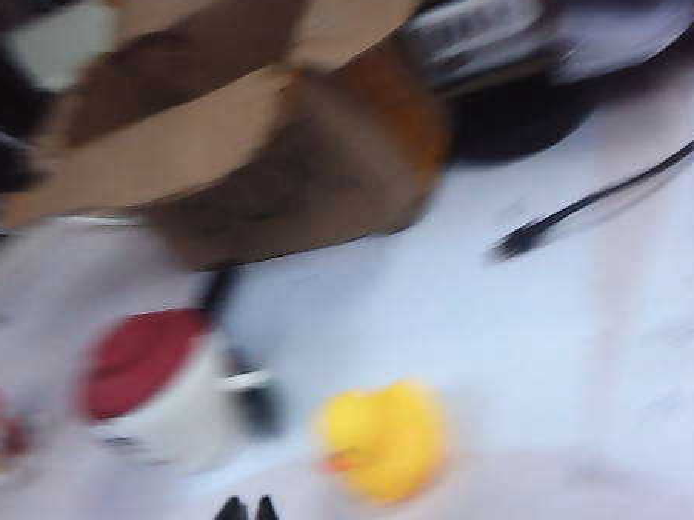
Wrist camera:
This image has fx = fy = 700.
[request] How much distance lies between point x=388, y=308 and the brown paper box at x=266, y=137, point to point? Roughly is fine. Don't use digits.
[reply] Twelve centimetres
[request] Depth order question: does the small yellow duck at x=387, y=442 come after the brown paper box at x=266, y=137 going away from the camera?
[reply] No
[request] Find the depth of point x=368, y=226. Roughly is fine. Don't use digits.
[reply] Forty-three centimetres
